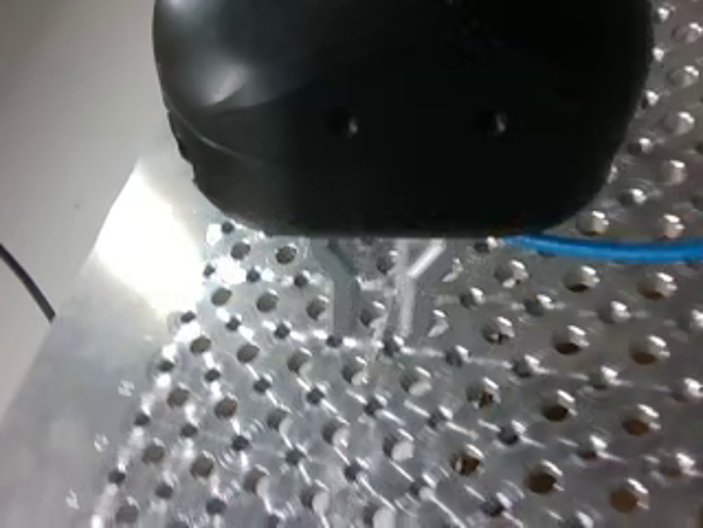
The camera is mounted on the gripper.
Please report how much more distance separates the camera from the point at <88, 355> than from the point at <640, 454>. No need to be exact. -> ~76 mm
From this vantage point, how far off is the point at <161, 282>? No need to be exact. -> ~255 mm
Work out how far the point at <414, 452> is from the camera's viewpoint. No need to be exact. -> ~192 mm
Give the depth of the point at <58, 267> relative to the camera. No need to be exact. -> ~1367 mm
